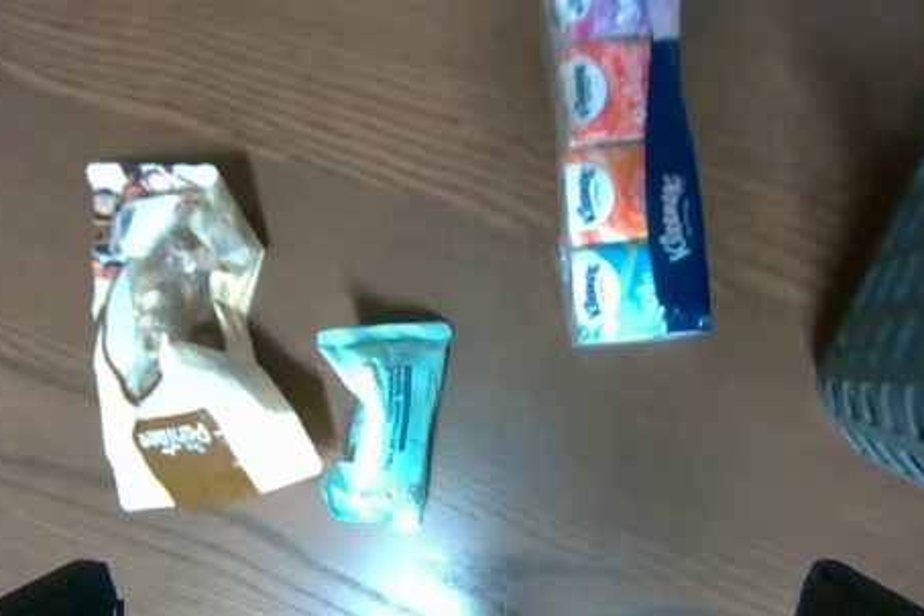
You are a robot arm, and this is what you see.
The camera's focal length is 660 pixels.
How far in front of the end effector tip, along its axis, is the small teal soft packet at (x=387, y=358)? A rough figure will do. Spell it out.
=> twenty-seven centimetres
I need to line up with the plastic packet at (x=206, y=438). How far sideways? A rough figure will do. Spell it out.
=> thirteen centimetres left
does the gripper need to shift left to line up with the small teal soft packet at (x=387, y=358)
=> yes
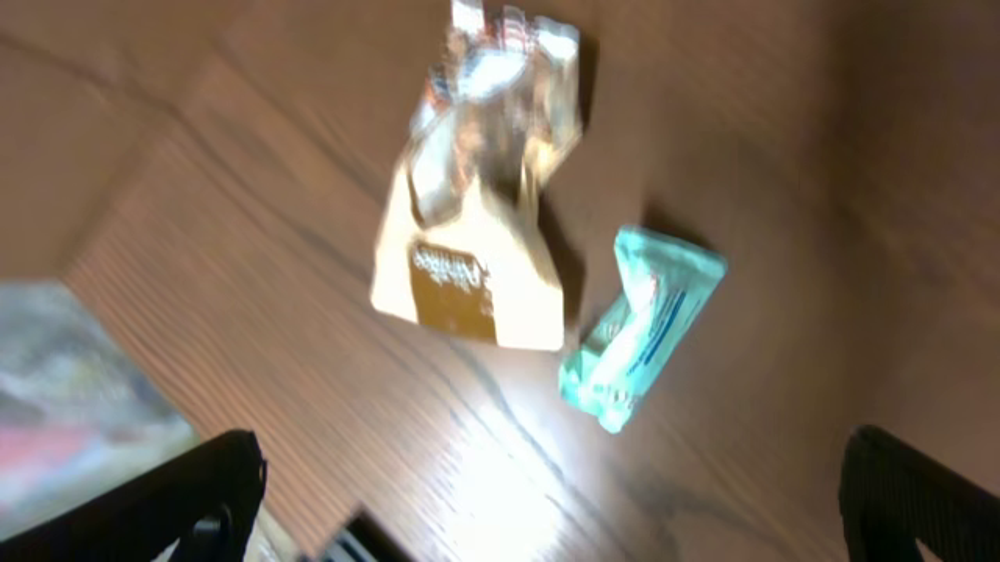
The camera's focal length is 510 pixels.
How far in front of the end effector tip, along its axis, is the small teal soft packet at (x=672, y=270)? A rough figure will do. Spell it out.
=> twenty centimetres
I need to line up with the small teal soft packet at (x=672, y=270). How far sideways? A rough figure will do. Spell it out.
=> ten centimetres right
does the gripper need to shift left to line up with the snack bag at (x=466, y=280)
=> yes
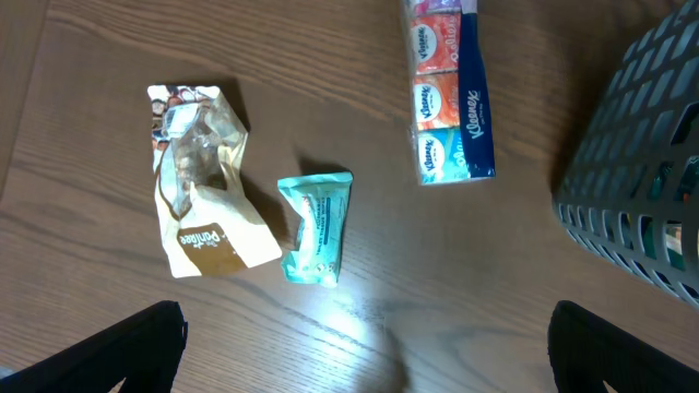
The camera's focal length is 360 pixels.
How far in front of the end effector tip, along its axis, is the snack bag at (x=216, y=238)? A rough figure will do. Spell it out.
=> twenty-five centimetres
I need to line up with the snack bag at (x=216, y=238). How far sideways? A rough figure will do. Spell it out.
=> fifteen centimetres left
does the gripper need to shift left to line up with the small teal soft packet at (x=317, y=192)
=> yes
